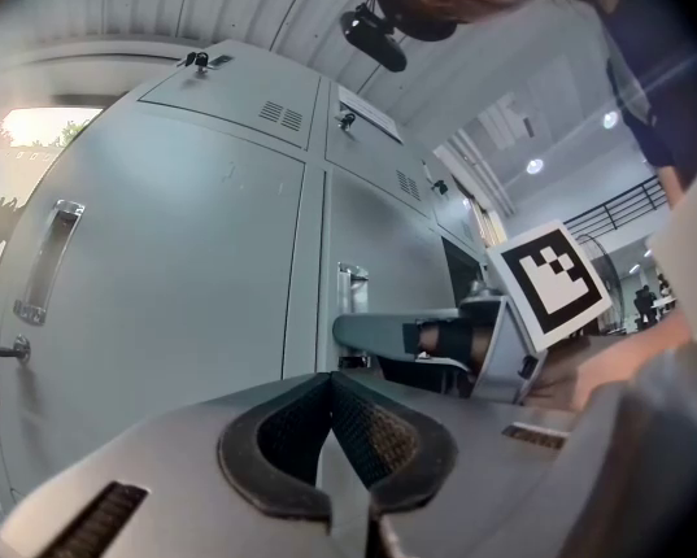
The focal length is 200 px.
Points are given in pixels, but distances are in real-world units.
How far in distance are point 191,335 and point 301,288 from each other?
10.1 centimetres

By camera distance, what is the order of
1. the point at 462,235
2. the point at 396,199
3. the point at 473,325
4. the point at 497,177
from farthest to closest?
the point at 497,177
the point at 462,235
the point at 396,199
the point at 473,325

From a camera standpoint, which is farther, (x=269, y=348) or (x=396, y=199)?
(x=396, y=199)

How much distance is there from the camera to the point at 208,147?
0.163m

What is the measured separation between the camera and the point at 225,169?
0.169 meters

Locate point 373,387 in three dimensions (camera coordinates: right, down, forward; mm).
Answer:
(12, 51, 86)

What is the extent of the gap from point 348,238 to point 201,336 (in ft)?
0.613

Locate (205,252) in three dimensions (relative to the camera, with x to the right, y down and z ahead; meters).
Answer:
(-0.118, -0.023, 0.138)

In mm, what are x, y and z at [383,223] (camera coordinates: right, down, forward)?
(54, -84, 293)

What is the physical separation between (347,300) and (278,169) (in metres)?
0.177

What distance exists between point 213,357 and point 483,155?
584.1 cm

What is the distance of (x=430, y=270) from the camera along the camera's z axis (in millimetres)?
332

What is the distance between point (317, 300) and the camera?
18.5 centimetres

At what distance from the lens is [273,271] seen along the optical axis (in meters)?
0.169

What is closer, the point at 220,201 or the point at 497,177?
the point at 220,201

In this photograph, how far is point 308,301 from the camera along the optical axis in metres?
0.179

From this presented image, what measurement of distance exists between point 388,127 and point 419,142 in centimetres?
21.1

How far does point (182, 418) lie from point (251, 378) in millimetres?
85

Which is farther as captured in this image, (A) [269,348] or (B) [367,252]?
(B) [367,252]

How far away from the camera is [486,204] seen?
505.6 centimetres

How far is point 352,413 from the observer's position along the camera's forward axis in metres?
0.083

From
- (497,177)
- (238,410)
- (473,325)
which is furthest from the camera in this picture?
(497,177)

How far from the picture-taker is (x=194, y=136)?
0.510ft
